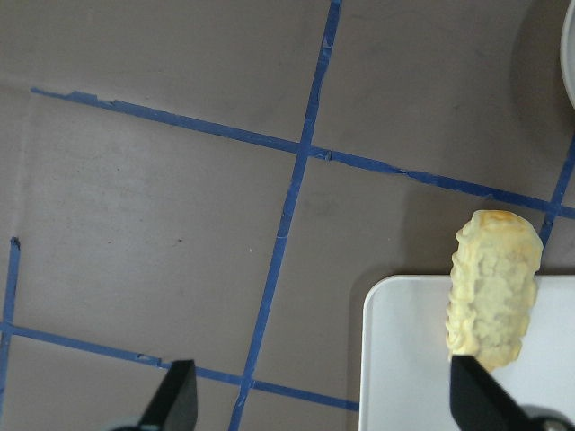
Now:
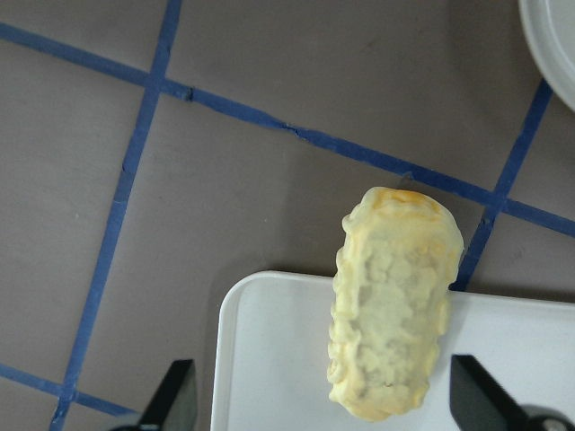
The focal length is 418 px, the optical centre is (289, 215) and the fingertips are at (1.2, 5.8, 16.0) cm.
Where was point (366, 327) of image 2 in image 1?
[479, 307]
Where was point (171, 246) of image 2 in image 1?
[320, 265]
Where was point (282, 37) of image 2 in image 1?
[393, 109]
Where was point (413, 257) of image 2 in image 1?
[511, 256]
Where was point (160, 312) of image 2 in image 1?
[314, 314]
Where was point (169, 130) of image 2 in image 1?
[315, 182]
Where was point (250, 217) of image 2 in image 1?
[377, 238]
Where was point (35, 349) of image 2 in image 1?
[221, 352]
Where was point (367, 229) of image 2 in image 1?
[478, 241]
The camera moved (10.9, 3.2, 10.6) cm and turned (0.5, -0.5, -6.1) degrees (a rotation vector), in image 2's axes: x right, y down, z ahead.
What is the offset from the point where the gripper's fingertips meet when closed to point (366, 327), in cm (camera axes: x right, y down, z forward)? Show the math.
Match in image 1: (479, 307)
Lens distortion: small
Without the rotation = (479, 307) rotated by (-0.5, 0.5, 6.1) degrees = (473, 331)
Disparity in x = 473 - 366 = 107 px
Pixels from centre = 473 - 289 = 184 px
Depth = (focal length · move right - pixels from centre · move ahead) / disparity = (418 · 10.9 - 184 · 10.6) / 107 = (4556.2 - 1950.4) / 107 = 2605.8 / 107 = 24.4 cm
Right of the camera = (x - centre x) · depth / focal length = (366 - 289) · 24.4 / 418 = 4.5 cm
Down from the camera = (y - centre y) · depth / focal length = (327 - 215) · 24.4 / 418 = 6.5 cm
Offset = (right, down, depth) - fingertips = (4.5, 6.5, 24.4) - (1.2, 5.8, 16.0) = (3.3, 0.7, 8.4) cm
Would closing now pinch that exact spot? no
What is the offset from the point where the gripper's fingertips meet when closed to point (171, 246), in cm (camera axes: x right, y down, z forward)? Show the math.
Match in image 1: (320, 265)
Lens distortion: small
Without the rotation = (320, 265) rotated by (-0.5, 0.5, 6.1) degrees = (318, 272)
Disparity in x = 318 - 171 = 147 px
Pixels from centre = 318 - 289 = 29 px
Depth = (focal length · move right - pixels from centre · move ahead) / disparity = (418 · 10.9 - 29 · 10.6) / 147 = (4556.2 - 307.4) / 147 = 4248.8 / 147 = 28.9 cm
Right of the camera = (x - centre x) · depth / focal length = (171 - 289) · 28.9 / 418 = -8.2 cm
Down from the camera = (y - centre y) · depth / focal length = (246 - 215) · 28.9 / 418 = 2.1 cm
Offset = (right, down, depth) - fingertips = (-8.2, 2.1, 28.9) - (1.2, 5.8, 16.0) = (-9.4, -3.7, 12.9) cm
Would closing now pinch that exact spot? no
